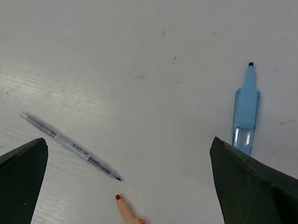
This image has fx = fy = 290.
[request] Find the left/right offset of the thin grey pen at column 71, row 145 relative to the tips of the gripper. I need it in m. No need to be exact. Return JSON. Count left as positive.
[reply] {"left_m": 0.07}
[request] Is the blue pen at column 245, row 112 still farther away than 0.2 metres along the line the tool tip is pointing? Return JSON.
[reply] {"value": false}
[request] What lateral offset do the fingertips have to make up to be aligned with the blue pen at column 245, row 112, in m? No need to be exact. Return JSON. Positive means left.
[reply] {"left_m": -0.13}
